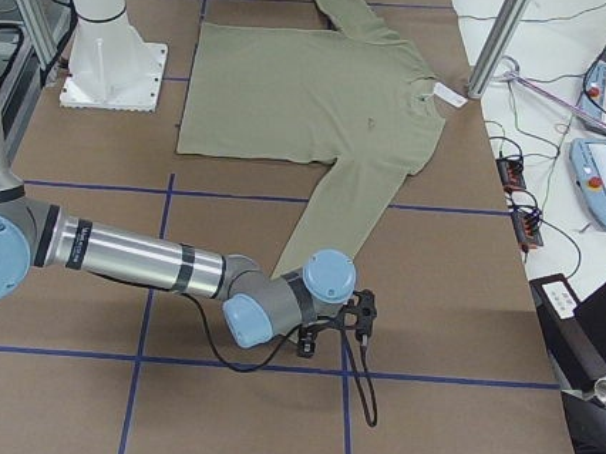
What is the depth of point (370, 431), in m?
0.95
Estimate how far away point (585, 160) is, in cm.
141.2
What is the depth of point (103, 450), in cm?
92.8
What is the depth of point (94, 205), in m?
1.23
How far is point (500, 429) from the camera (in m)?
0.95
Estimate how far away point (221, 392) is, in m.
0.98
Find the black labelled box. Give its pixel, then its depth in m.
(579, 367), 1.065 m
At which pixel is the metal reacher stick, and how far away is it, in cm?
(596, 120), 150.1 cm
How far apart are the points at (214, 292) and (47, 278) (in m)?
0.46
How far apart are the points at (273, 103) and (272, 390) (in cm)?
76.6
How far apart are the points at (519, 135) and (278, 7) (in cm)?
82.8
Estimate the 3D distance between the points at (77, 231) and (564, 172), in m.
1.30
